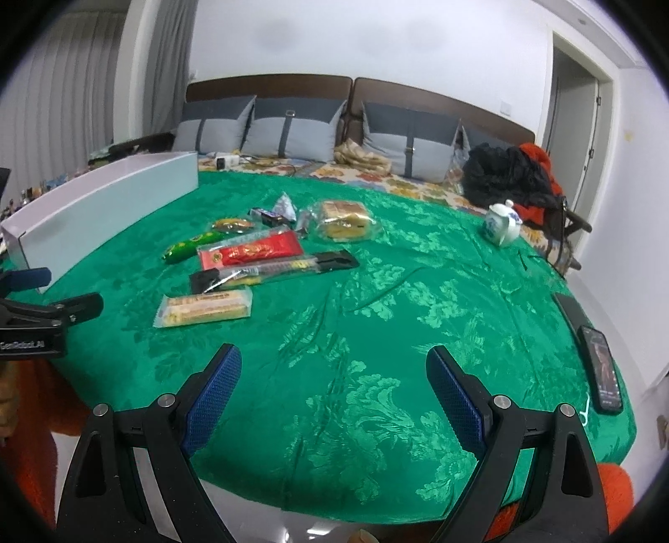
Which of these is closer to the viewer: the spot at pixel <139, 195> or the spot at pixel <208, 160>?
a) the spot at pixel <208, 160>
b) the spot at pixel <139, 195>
b

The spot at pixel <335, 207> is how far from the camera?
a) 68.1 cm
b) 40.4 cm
b

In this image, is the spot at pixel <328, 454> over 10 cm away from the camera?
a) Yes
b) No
a

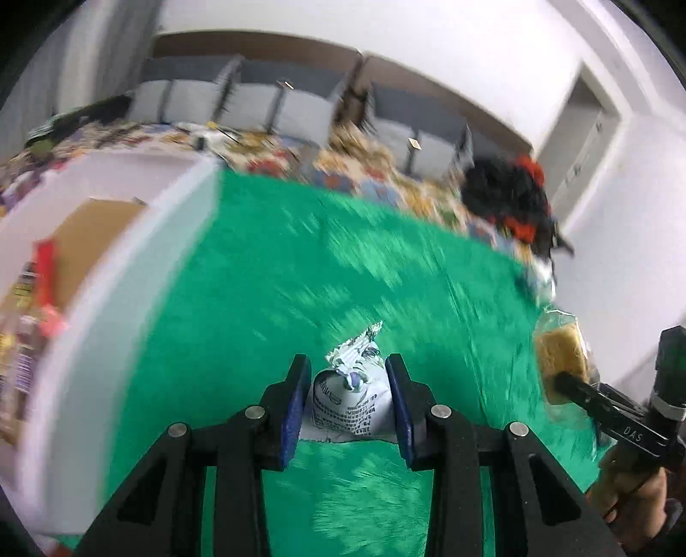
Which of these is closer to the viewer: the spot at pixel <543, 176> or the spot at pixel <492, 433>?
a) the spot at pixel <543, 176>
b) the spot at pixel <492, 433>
b

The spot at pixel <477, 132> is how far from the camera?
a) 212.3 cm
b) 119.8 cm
b

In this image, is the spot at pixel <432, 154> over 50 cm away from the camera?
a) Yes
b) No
a

